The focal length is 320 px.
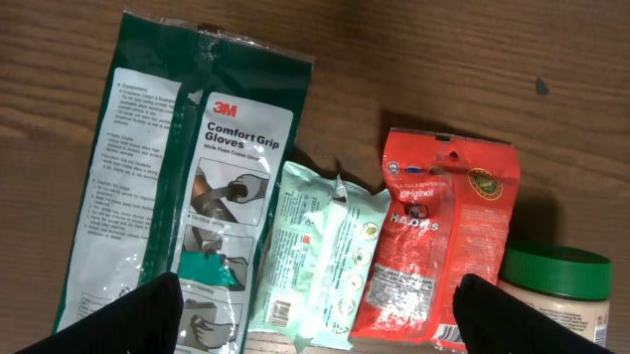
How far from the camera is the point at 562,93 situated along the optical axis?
0.263m

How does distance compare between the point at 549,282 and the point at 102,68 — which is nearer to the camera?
the point at 549,282

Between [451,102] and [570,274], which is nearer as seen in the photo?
[570,274]

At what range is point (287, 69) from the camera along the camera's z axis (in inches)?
9.37

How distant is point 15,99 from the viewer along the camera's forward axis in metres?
0.225

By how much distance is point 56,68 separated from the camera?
0.227 m

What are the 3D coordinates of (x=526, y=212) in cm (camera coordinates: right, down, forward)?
(17.5, 2.9, 26.4)

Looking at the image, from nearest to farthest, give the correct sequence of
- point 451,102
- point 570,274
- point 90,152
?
point 570,274 < point 90,152 < point 451,102

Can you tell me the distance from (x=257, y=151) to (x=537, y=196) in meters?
0.230

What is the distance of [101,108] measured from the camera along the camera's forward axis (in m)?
0.227

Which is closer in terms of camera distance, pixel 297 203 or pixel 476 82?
pixel 297 203

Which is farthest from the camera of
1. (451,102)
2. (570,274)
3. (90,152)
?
(451,102)

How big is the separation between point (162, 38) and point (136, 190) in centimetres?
10.9

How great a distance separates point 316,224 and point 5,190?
221mm

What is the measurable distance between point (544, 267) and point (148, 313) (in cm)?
23.4

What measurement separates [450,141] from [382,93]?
0.206 feet

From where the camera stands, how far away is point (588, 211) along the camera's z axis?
270 millimetres

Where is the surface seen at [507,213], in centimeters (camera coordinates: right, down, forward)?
(14.0, 2.7, 23.4)

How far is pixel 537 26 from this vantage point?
0.850 ft

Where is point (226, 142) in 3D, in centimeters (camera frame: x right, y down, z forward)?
(-6.2, -2.4, 22.4)

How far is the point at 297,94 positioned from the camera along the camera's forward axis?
23.8cm

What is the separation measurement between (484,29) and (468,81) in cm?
4.3

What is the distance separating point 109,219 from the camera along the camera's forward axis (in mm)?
223
